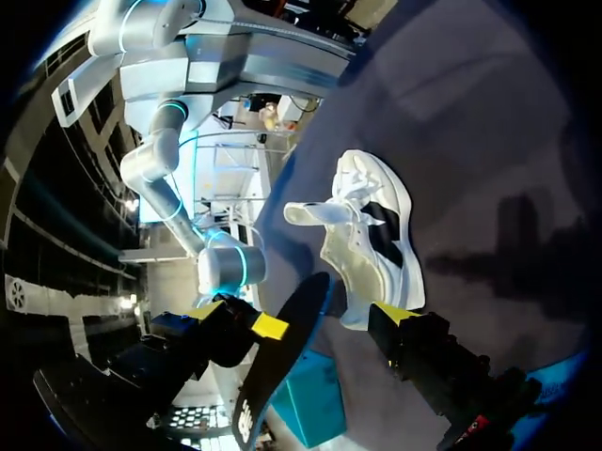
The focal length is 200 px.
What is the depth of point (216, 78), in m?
0.421
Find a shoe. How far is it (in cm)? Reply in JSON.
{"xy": [364, 216], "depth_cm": 25.4}
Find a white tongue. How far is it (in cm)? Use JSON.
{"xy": [331, 216], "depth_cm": 23.2}
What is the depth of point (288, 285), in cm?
70.7
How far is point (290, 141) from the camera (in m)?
2.440
